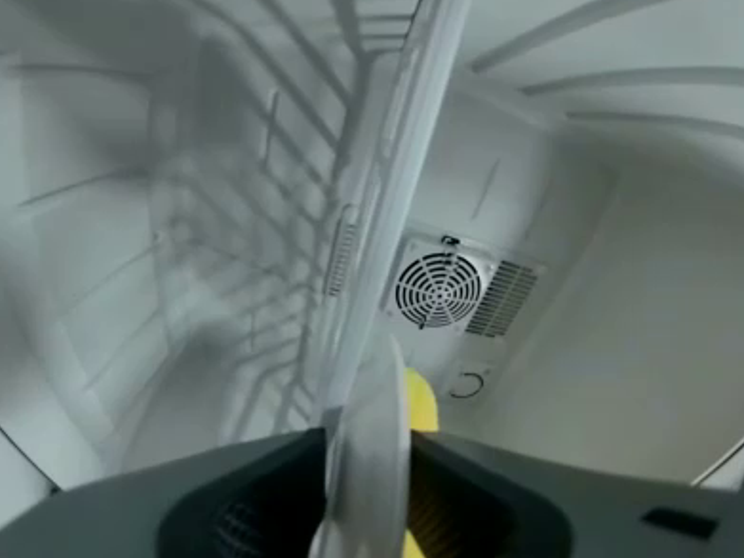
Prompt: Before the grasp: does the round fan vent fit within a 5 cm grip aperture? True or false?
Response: false

